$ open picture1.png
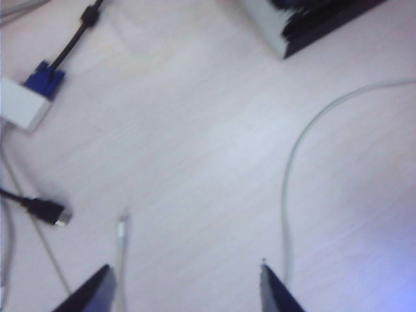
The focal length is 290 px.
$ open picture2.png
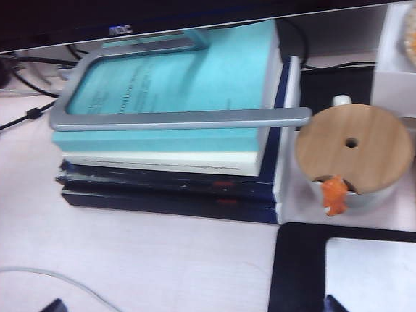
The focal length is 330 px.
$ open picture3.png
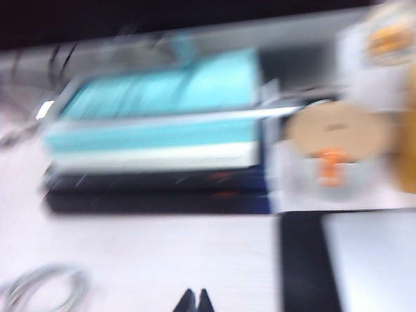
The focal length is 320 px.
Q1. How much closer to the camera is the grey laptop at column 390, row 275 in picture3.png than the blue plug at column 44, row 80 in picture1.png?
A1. 0.050 m.

